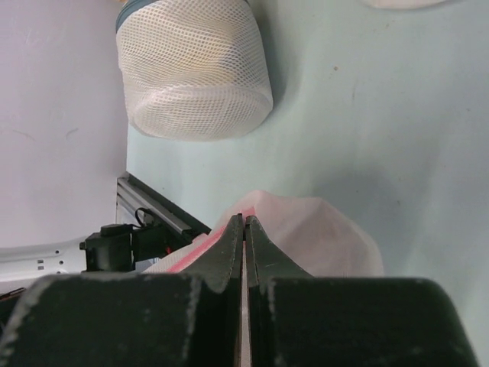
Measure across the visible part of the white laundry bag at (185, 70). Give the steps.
True size ≈ 16.1 cm
Endpoints: (121, 70), (267, 70)
Size in the image = 267 - 121 = 146 px
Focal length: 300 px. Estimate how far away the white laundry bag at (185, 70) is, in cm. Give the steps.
Depth = focal length · true size / size in the image = 300 · 16.1 / 146 = 33.1 cm
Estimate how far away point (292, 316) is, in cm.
3.1
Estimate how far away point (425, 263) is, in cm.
24.5
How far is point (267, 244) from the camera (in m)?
0.100
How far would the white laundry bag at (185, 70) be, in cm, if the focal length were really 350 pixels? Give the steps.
Depth = focal length · true size / size in the image = 350 · 16.1 / 146 = 38.6 cm
